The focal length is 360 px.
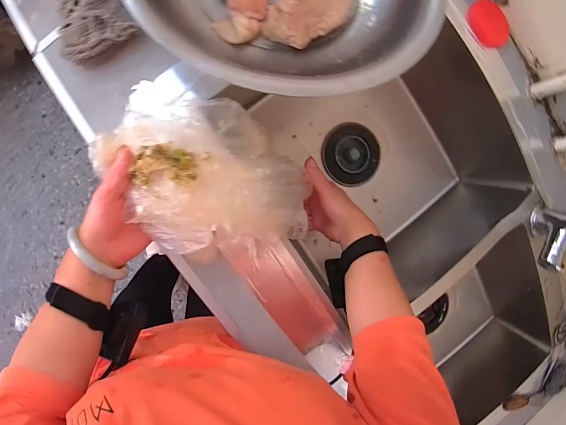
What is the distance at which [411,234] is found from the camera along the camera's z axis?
2.021ft

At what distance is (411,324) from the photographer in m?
0.342

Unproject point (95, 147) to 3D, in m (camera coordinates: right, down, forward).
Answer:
(-0.177, -0.062, 0.304)

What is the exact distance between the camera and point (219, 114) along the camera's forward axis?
0.365m

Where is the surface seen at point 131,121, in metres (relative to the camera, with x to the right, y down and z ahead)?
(-0.138, -0.085, 0.302)

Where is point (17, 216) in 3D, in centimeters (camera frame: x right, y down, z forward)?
(-93.5, 2.2, 102.0)

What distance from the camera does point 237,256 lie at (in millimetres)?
406

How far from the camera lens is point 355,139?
2.040ft

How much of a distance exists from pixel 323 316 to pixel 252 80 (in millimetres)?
292

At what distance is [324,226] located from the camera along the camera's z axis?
506 mm

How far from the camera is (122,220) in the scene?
311 mm

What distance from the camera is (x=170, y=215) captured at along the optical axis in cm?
30.9

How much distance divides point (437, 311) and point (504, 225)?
31.1cm

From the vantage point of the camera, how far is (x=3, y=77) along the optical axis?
0.890 metres
